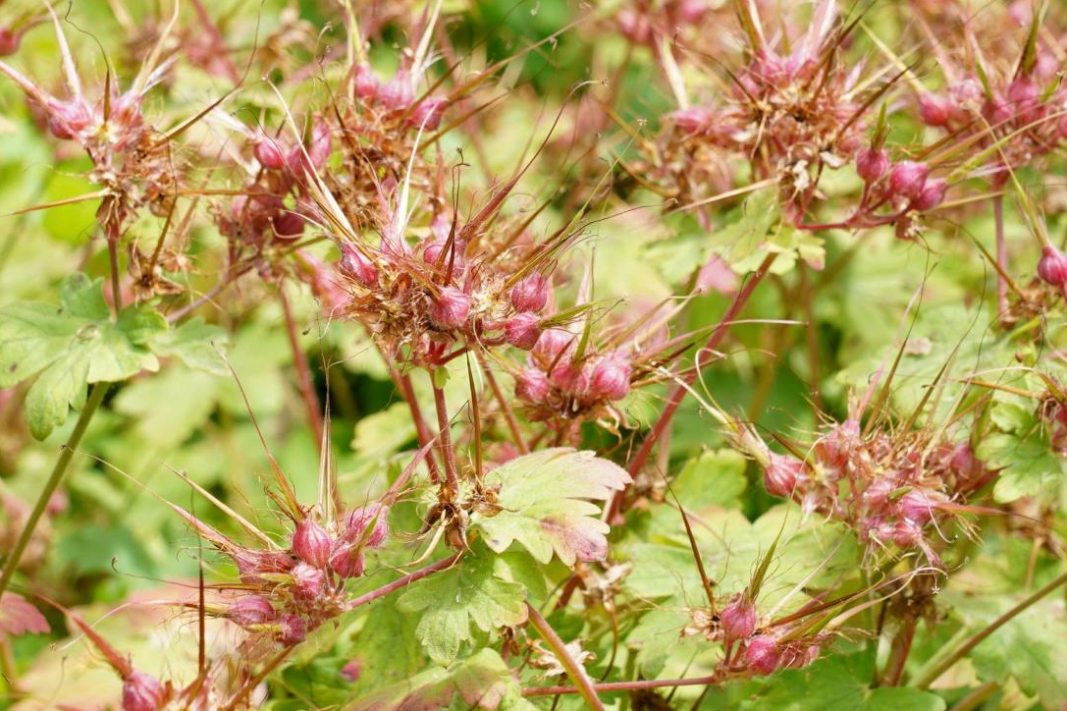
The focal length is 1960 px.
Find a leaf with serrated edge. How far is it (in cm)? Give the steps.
Location: (552, 505)
Endpoints: (475, 525), (629, 480)
Span in the image = √((629 − 475)² + (525 − 480)²) = 160 px
Real span ≈ 3.5 cm
Depth = focal length × real span / span in the image = 1960 × 3.5 / 160 = 42.9 cm
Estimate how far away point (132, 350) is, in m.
0.469
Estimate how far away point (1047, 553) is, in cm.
53.3
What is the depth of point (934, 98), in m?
0.502
